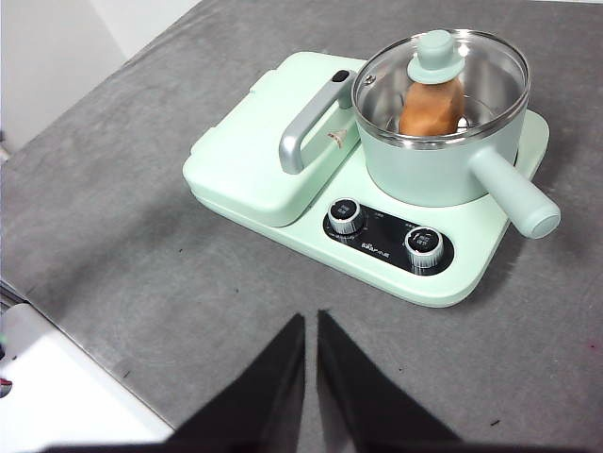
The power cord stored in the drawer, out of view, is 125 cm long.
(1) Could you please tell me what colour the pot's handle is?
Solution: Mint green
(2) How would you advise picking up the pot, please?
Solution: Grip its side handle and keep it level
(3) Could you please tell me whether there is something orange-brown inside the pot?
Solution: Yes, there is
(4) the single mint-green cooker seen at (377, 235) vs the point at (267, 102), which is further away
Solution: point at (267, 102)
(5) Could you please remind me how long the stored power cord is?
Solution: 125 cm
